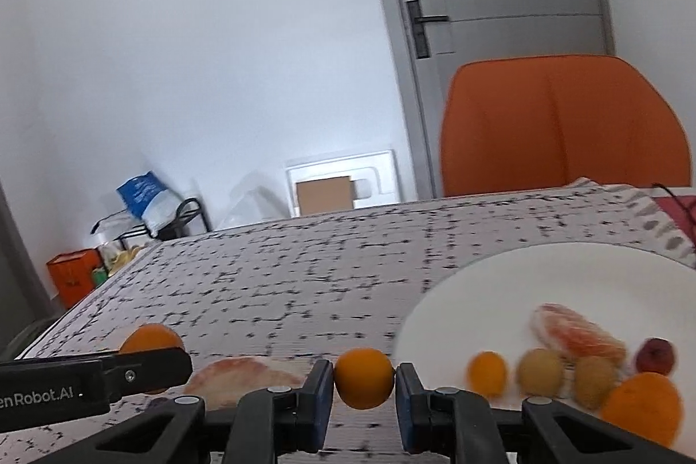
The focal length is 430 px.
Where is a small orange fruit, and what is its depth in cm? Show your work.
Location: (364, 378)
Edge pixels: (363, 348), (363, 409)
Size in pixels = 409 - 348 = 61 px
Actual size ≈ 2.0 cm
Depth = focal length × actual size / size in pixels = 430 × 2.0 / 61 = 14.1 cm
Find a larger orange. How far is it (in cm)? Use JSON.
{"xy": [641, 407], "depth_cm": 14.6}
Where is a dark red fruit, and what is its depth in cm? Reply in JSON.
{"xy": [653, 355], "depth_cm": 18.3}
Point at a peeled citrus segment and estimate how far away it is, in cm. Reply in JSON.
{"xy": [575, 334], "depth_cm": 21.5}
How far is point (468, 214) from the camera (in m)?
0.445
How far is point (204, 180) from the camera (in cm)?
185.5
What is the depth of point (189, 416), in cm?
7.9
